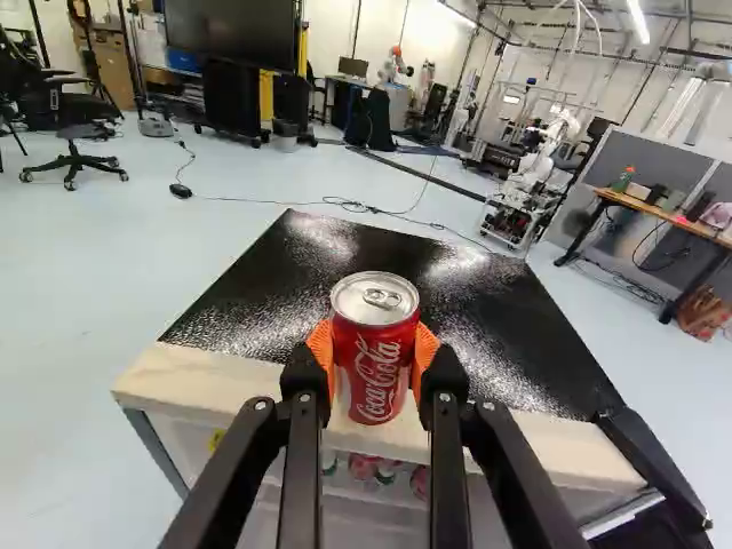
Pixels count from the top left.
<question>distance from camera to the red drink can at pixel (375, 383)?</question>
<answer>0.19 meters</answer>
<question>distance from camera to point (483, 62)?</question>
<answer>6.52 meters</answer>
<question>distance from camera to point (500, 168)?</question>
<answer>5.41 meters</answer>
<question>distance from camera to point (88, 244)?</question>
<answer>1.49 meters</answer>
<question>distance from camera to point (94, 34)?</question>
<answer>3.37 meters</answer>
<question>distance from camera to point (192, 432)?</question>
<answer>0.24 meters</answer>
<question>How far away from the viewer does point (88, 143) sit?</question>
<answer>2.71 meters</answer>
